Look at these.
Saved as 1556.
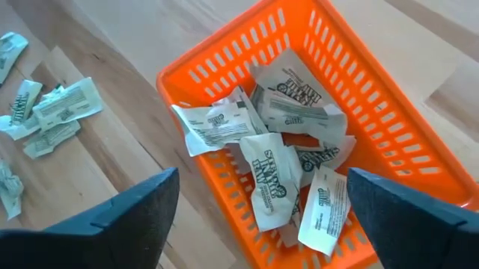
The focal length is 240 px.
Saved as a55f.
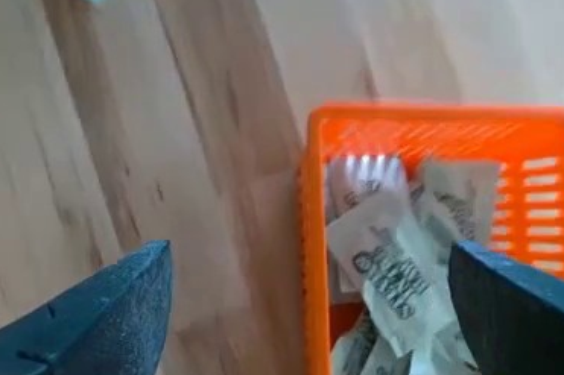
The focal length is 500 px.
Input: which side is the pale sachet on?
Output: right
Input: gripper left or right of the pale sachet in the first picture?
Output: left
